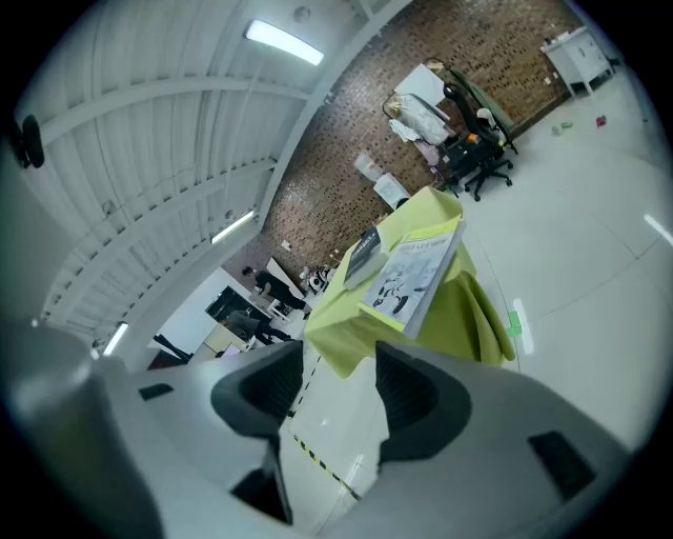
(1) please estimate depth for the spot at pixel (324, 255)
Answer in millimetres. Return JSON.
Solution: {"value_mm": 4157}
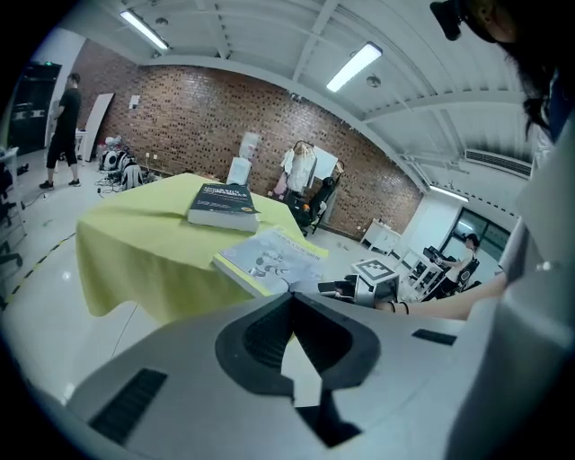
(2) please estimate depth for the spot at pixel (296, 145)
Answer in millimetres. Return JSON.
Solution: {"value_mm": 2140}
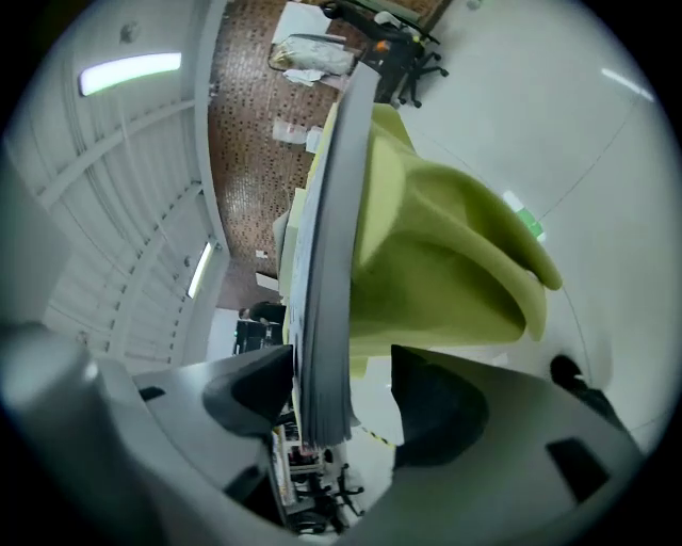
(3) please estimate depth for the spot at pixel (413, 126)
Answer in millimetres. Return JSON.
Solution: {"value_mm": 1035}
